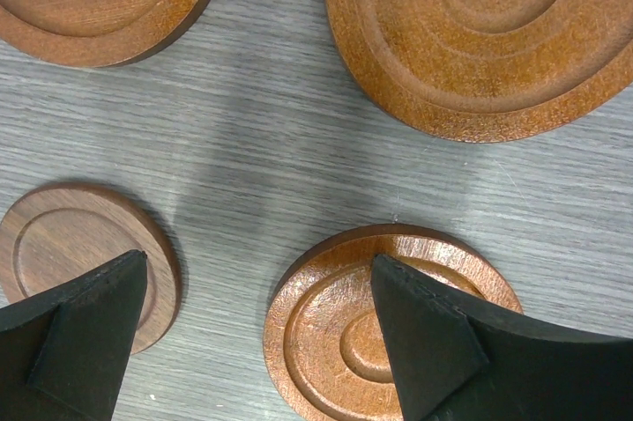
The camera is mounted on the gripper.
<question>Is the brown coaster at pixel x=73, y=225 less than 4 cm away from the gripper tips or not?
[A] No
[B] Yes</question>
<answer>A</answer>
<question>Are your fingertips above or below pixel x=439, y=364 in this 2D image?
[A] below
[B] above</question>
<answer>B</answer>
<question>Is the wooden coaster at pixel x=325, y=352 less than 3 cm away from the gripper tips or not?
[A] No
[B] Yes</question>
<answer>A</answer>
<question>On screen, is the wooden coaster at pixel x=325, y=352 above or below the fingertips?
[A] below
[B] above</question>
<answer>A</answer>
